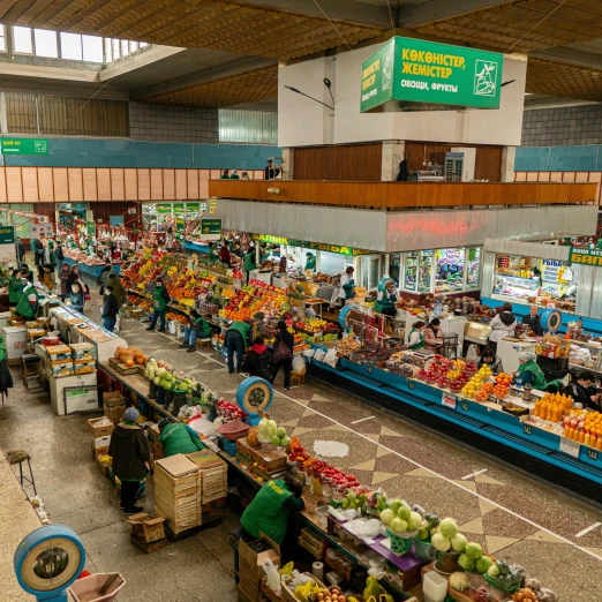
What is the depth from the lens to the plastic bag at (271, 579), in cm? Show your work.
Edges: (269, 559), (276, 594)
Actual size across the line of sight ≈ 34.2 cm
Size in pixels = sqrt((276 - 269)^2 + (594 - 559)^2) = 36 px
Focal length ≈ 570 px
Distance from the camera = focal length * actual size / size in pixels = 570 * 34.2 / 36 = 541.5 cm
